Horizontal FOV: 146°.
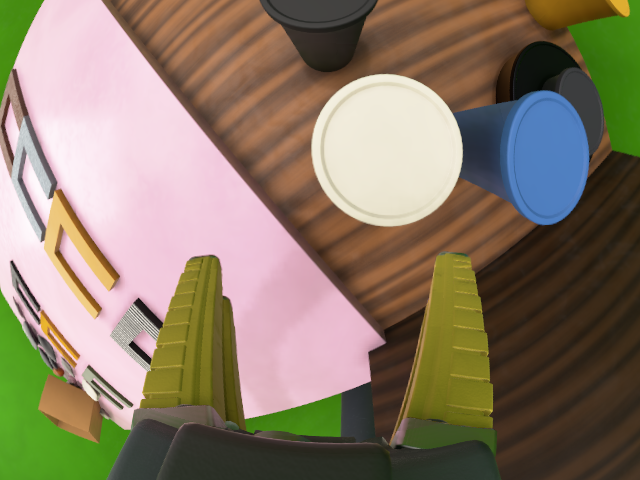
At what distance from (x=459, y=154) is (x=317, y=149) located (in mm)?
84

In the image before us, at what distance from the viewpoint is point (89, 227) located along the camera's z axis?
1.205 feet

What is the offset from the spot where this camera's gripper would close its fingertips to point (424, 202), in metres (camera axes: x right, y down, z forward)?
(0.059, -0.050, -0.003)

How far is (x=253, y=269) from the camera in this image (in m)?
0.370

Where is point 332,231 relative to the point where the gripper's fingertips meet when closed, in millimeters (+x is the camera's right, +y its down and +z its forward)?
(15, -40, 231)

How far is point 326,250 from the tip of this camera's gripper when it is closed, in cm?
24.4

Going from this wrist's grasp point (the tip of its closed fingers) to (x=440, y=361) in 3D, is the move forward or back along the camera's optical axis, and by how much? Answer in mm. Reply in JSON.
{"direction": "back", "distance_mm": 82}

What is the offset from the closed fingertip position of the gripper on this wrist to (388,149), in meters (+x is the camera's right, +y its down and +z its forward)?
(0.035, -0.078, -0.013)

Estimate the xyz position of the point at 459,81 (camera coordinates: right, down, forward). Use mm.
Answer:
(201, -228, 271)

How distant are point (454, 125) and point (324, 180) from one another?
0.276 feet

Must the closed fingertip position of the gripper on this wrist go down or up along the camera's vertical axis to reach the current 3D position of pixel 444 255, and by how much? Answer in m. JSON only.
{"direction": "up", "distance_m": 0.019}

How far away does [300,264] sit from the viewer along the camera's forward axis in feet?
1.185

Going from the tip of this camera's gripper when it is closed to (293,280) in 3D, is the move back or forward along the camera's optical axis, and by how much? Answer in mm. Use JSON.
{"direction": "forward", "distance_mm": 229}

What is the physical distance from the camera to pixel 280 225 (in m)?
0.340

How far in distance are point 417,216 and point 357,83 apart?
0.085 meters

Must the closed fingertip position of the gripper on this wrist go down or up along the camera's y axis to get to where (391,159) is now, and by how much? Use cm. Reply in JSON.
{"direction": "up", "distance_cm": 7.3}

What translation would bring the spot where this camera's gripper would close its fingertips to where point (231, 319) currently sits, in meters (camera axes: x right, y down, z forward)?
(-0.055, 0.019, -0.010)

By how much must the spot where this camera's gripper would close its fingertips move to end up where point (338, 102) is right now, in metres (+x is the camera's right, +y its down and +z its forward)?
(0.006, -0.101, -0.023)

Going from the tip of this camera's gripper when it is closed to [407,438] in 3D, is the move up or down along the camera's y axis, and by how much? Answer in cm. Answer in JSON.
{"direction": "down", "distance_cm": 1.7}

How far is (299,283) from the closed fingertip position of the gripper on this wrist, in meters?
0.236
